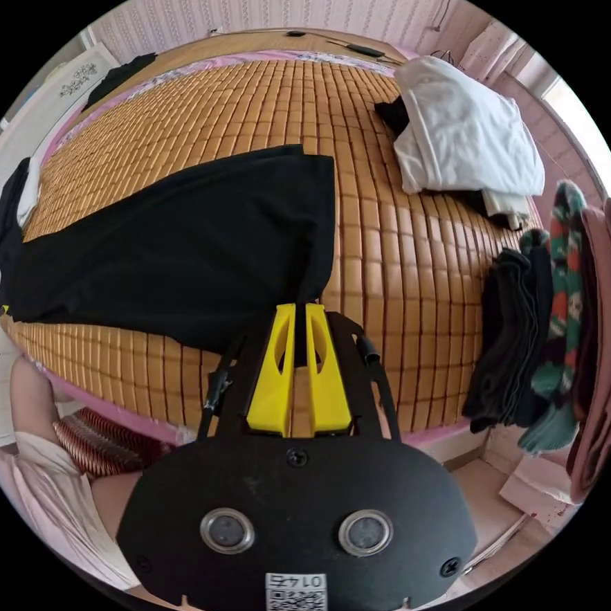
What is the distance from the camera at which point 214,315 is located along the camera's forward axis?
0.199 meters

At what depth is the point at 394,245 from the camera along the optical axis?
8.94 inches

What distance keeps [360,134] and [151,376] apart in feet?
1.603

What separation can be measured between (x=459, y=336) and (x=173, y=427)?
41.1 cm

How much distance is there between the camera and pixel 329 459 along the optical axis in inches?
1.69

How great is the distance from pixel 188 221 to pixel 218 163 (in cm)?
9.8

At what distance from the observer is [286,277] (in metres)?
0.208

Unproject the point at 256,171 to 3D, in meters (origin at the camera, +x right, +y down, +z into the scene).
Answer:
(-0.064, -0.179, 0.218)

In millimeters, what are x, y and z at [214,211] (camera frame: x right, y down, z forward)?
(-112, -117, 209)

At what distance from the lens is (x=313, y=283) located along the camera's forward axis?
209 mm

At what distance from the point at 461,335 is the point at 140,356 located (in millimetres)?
436

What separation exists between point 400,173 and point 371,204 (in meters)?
0.096

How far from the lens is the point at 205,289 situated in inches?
7.83

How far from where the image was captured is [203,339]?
0.197 metres

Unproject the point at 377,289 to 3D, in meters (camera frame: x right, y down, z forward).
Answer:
(0.085, -0.019, 0.219)

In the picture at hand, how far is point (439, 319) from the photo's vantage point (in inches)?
8.71

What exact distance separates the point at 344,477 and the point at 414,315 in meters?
0.223

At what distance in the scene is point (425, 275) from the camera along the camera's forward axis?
0.226 m
